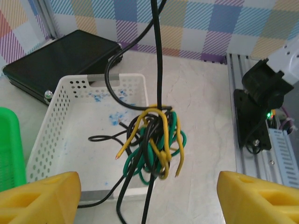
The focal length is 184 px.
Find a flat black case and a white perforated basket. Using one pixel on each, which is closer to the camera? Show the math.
Flat black case: pixel (61, 58), depth ~ 54.0 cm
White perforated basket: pixel (51, 135), depth ~ 38.2 cm
Compare the depths: 38.2 < 54.0
Answer: white perforated basket
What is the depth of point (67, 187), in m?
0.08
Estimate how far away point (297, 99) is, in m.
0.53
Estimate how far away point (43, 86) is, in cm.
46.0
